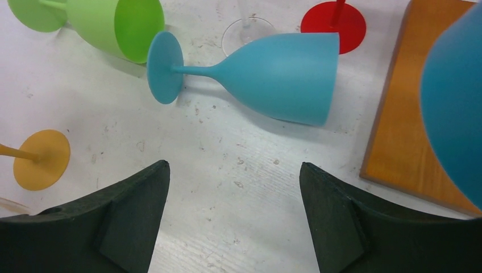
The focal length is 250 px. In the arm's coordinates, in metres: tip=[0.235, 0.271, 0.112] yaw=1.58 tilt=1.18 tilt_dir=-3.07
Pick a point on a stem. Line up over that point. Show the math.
Stem: at (339, 13)
Spot straight below the gripper: (252, 185)
Error right in the image: about 0.101 m
Error up in the image: about 0.180 m
Image right, in the arm's axes = (cos(yaw), sin(yaw)) = (cos(1.58), sin(1.58)) = (-0.009, 1.000)
Image up, in the arm's axes = (-sin(yaw), cos(yaw)) = (-1.000, -0.009)
Move = error right * image right + error up * image up = 0.101 * (-0.009, 1.000) + 0.180 * (-1.000, -0.009) = (-0.181, 0.099) m
Goal = tip + move = (0.235, 0.271) + (-0.181, 0.099) = (0.054, 0.370) m
Length of the move = sqrt((-0.181)^2 + 0.099^2) = 0.206 m
Already lined up (within 0.02 m)? 0.206 >= 0.02, so no
